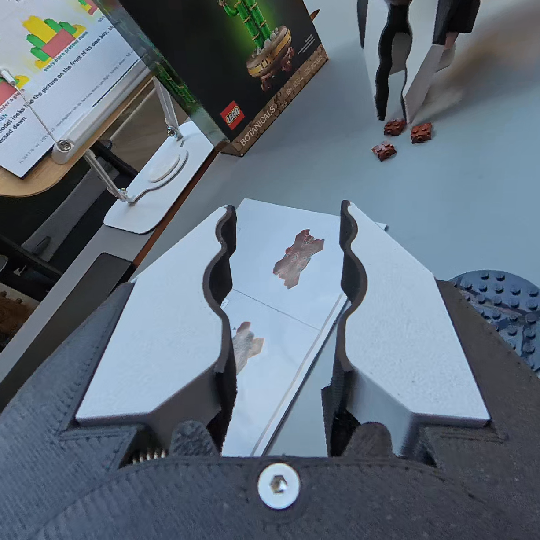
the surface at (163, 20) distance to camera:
0.330 meters
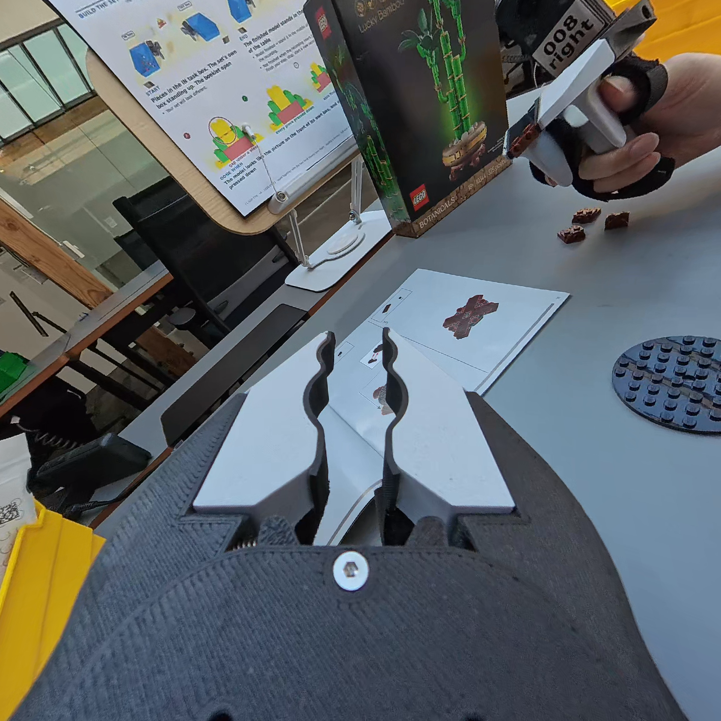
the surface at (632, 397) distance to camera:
0.171 meters
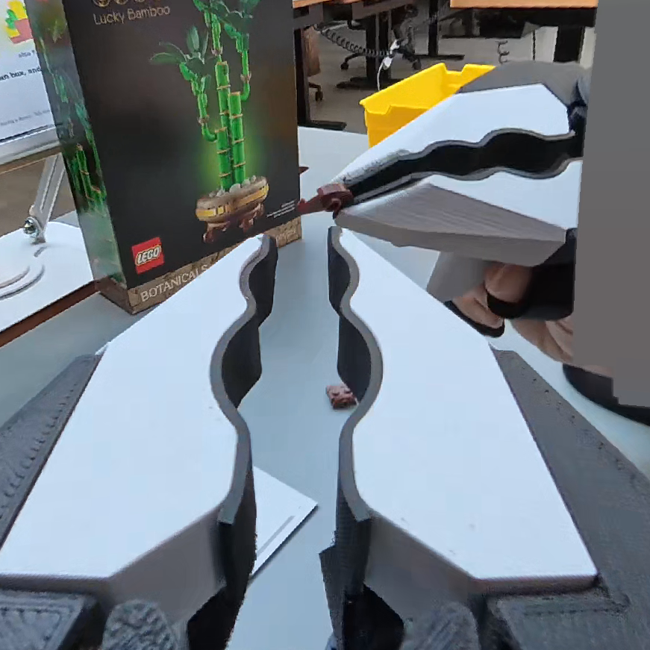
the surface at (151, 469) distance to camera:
0.077 meters
